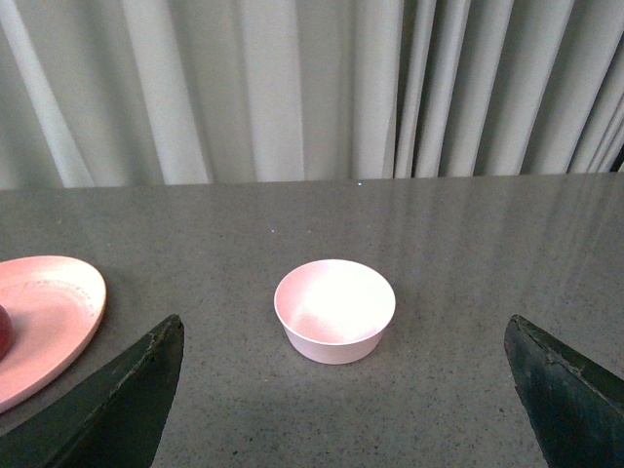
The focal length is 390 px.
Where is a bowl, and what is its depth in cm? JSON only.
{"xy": [333, 310], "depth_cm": 43.0}
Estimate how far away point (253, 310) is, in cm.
43.2
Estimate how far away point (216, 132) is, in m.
0.698
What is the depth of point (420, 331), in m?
0.403
